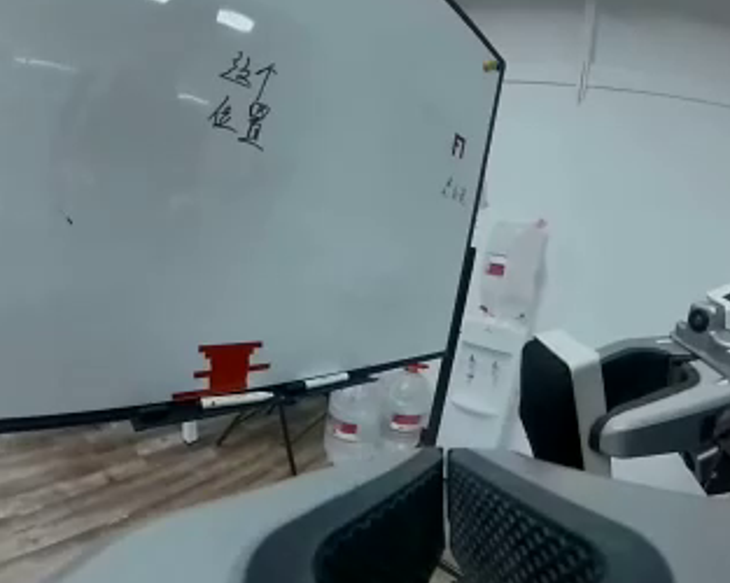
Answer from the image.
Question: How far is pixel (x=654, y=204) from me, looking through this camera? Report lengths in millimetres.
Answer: About 1337 millimetres.

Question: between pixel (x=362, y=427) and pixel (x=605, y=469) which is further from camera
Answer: Pixel (x=362, y=427).

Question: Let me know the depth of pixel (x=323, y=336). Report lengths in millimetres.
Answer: About 710 millimetres.

